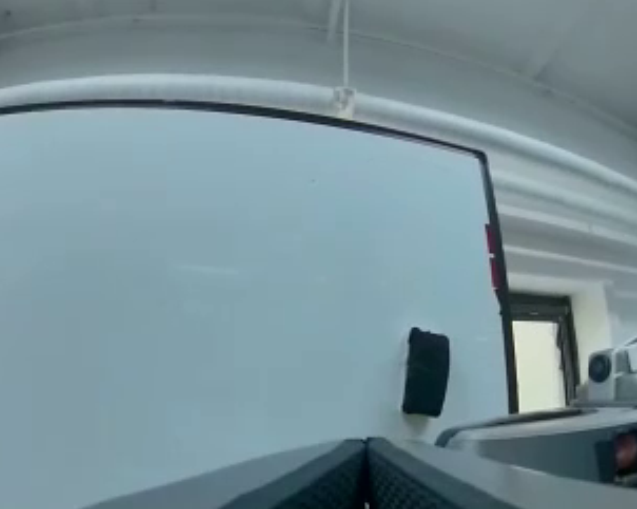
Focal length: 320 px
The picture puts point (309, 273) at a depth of 0.458 m.
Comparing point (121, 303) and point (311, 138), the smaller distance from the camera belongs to point (121, 303).
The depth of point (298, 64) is 1.666 m.
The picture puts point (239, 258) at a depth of 0.456 m.
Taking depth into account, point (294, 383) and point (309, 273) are 0.154 m apart.
